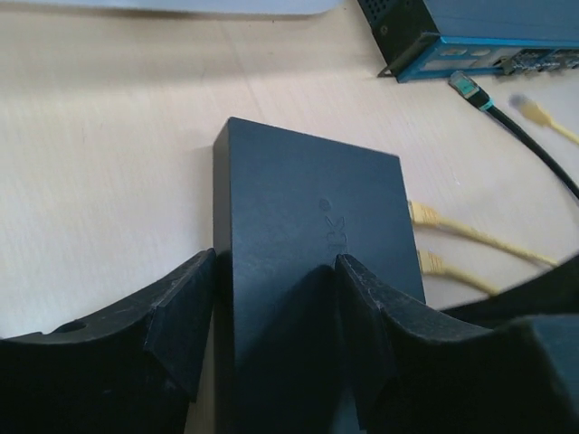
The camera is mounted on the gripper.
depth to pixel (183,129): 16.7 cm.
pixel (242,99) depth estimate: 18.9 cm.
pixel (280,400) depth from viewpoint: 12.0 cm.
measured depth of pixel (198,350): 12.0 cm.
real distance pixel (183,129) to pixel (198,350): 10.1 cm.
pixel (223,198) ↔ pixel (280,400) distance: 7.9 cm.
